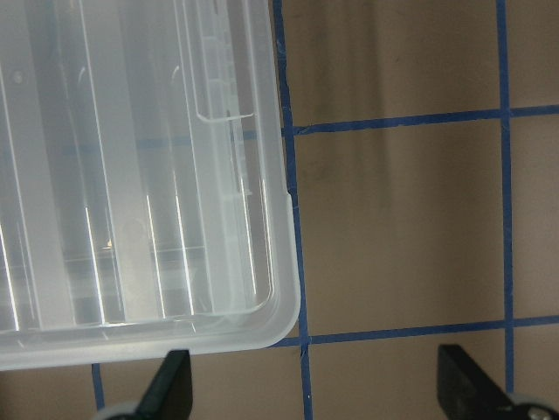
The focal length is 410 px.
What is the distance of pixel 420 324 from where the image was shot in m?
0.47

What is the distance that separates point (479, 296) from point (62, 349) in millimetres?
419

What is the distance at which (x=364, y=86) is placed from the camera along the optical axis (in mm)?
438

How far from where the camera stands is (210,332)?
0.946ft

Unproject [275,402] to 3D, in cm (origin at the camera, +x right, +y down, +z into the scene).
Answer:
(-0.7, 22.6, 47.8)

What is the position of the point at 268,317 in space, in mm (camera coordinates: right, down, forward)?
(-9, 73, 276)

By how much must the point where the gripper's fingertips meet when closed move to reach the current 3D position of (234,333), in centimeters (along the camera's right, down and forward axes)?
(-4.4, 2.8, 12.1)

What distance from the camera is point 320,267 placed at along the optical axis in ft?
1.51

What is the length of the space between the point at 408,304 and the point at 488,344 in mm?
106

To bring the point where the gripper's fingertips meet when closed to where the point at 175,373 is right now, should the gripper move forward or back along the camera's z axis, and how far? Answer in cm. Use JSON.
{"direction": "back", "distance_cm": 3.2}

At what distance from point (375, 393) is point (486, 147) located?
30.7 centimetres

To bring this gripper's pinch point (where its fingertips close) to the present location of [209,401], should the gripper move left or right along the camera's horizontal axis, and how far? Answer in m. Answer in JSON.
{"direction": "left", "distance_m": 0.097}

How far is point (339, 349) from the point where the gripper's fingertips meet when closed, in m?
0.33

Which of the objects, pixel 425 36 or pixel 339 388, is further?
pixel 339 388

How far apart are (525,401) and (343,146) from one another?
14.44 inches

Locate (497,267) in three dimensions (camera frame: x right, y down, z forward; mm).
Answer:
(244, 65, 459)

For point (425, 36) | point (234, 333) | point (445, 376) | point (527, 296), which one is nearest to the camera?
point (445, 376)

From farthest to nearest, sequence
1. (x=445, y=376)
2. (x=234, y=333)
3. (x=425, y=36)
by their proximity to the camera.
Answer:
(x=425, y=36) → (x=234, y=333) → (x=445, y=376)

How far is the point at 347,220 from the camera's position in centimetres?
45.4

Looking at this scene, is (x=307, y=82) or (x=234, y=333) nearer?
(x=234, y=333)

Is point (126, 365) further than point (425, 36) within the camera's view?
Yes

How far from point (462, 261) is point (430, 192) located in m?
0.09

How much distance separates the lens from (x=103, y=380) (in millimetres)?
475

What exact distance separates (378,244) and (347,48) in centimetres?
21.6

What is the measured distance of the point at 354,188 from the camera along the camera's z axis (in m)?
0.45

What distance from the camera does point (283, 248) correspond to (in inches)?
10.61

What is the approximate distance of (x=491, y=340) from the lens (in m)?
0.47
